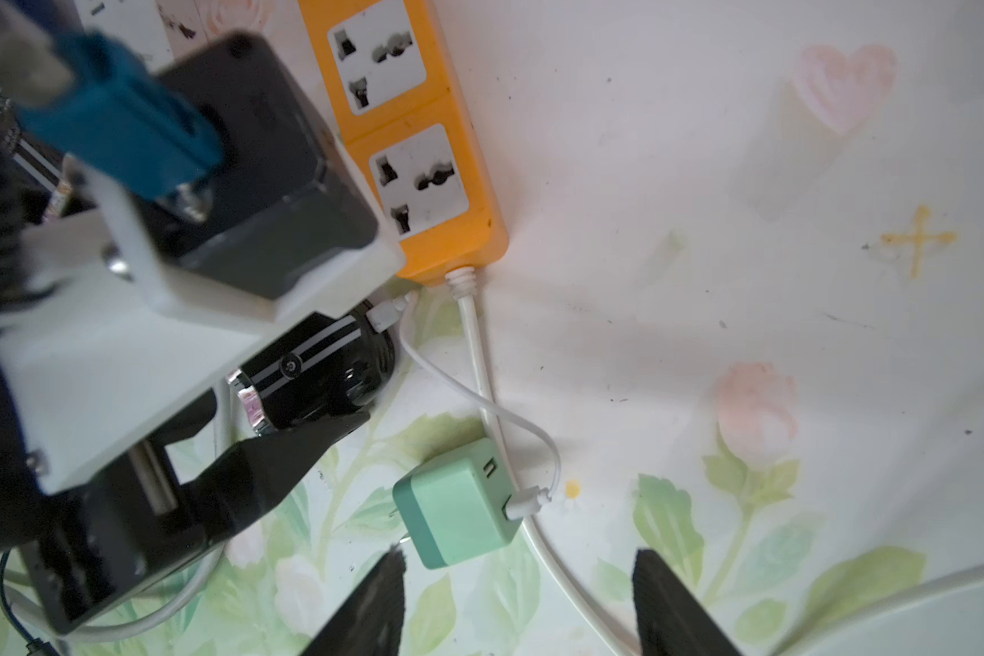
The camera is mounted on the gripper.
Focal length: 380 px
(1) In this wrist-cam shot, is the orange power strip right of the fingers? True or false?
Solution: False.
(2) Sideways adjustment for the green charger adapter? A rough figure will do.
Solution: Left by 3 cm.
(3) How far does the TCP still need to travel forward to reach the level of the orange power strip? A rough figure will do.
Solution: Roughly 12 cm.
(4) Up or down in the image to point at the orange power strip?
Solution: Up.
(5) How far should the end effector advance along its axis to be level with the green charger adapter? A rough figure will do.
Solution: Roughly 6 cm.
